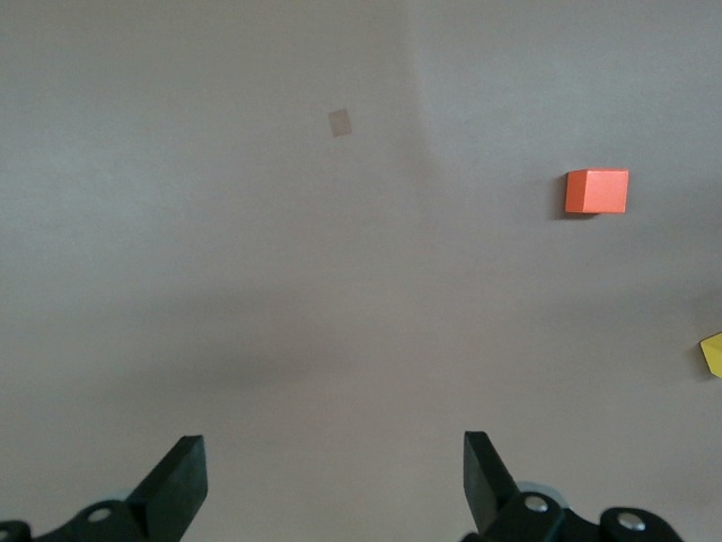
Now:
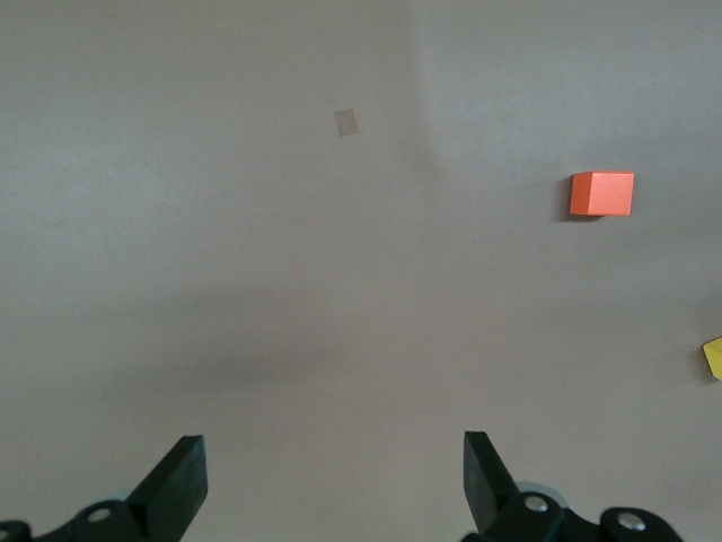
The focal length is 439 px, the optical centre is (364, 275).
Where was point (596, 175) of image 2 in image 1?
[590, 173]
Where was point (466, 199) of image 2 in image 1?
[461, 198]
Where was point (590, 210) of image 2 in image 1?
[585, 208]
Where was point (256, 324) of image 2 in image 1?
[253, 326]
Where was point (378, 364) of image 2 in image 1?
[375, 364]
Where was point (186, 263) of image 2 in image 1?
[182, 266]
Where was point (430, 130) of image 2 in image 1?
[424, 129]
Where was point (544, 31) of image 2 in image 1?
[537, 29]
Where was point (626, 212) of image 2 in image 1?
[622, 210]
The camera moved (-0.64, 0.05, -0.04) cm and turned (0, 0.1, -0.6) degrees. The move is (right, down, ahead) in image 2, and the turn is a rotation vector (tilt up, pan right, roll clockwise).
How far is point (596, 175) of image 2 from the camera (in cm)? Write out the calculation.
Same point in image 1: (590, 173)
Lens distortion: small
Without the rotation = (590, 173) rotated by (0, -0.1, 0.6) degrees = (590, 175)
Shift in x = 590 - 596 = -6 px, too small to triangulate
Estimated depth: about 49.2 cm
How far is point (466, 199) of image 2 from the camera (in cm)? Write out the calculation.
Same point in image 1: (461, 198)
Lens distortion: small
Without the rotation = (461, 198) rotated by (0, -0.1, 0.6) degrees = (461, 199)
Shift in x = 461 - 466 = -5 px, too small to triangulate
Estimated depth: about 54.3 cm
